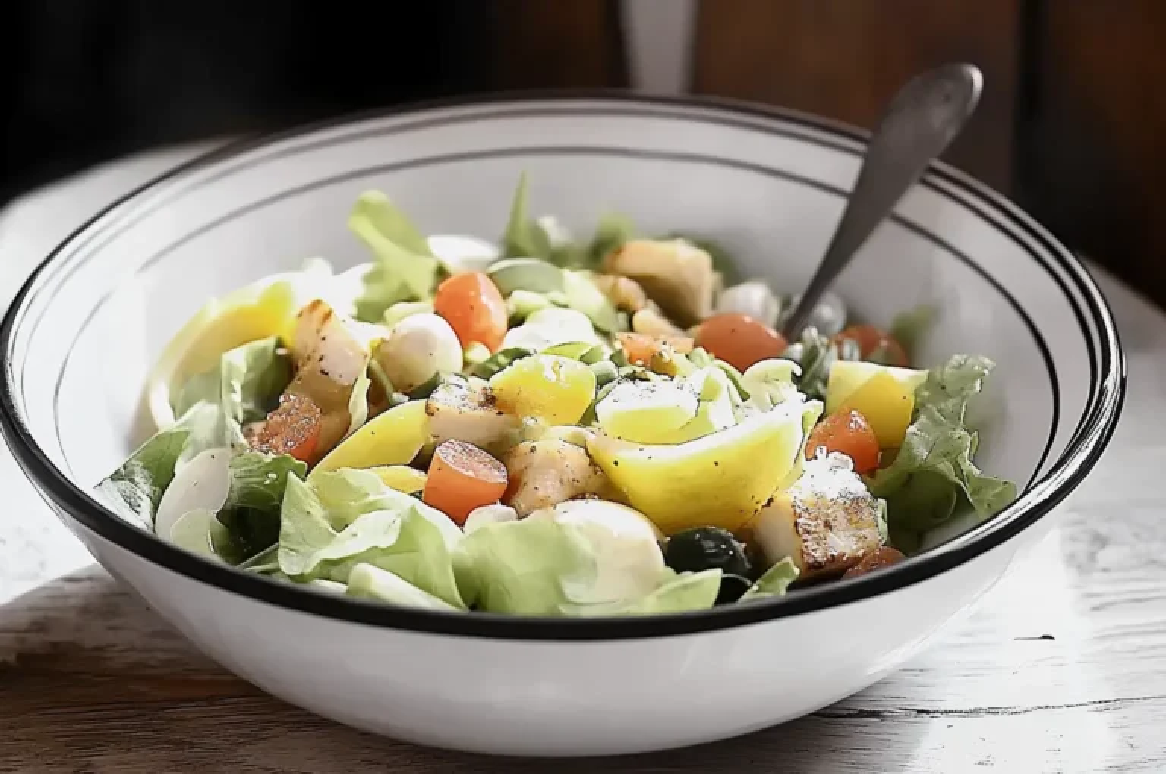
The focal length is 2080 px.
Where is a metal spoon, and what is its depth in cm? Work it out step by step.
Pixel: (894, 167)
Endpoints: (782, 334), (961, 64)
Span in pixels = sqrt((961 - 782)**2 + (334 - 64)**2) = 324 px
Real span ~ 8.6 cm
Depth = focal length * real span / span in pixels = 2080 * 8.6 / 324 = 55.2 cm
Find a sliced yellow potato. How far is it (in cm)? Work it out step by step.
Pixel: (705, 471)
Endpoints: (617, 486), (797, 454)
Span in pixels = sqrt((797 - 617)**2 + (486 - 454)**2) = 183 px
Real span ~ 3.9 cm
Depth = focal length * real span / span in pixels = 2080 * 3.9 / 183 = 44.3 cm
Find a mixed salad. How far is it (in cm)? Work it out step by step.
Pixel: (547, 430)
Endpoints: (152, 415), (972, 437)
Span in pixels = sqrt((972 - 152)**2 + (437 - 415)**2) = 820 px
Real span ~ 18.9 cm
Depth = focal length * real span / span in pixels = 2080 * 18.9 / 820 = 47.9 cm
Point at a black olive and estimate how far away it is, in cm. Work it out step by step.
Pixel: (706, 551)
Endpoints: (665, 547), (747, 559)
Span in pixels = sqrt((747 - 665)**2 + (559 - 547)**2) = 83 px
Real span ~ 1.7 cm
Depth = focal length * real span / span in pixels = 2080 * 1.7 / 83 = 42.6 cm
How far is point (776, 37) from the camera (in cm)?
69.9
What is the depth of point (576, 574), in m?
0.418
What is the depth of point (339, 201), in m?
0.591
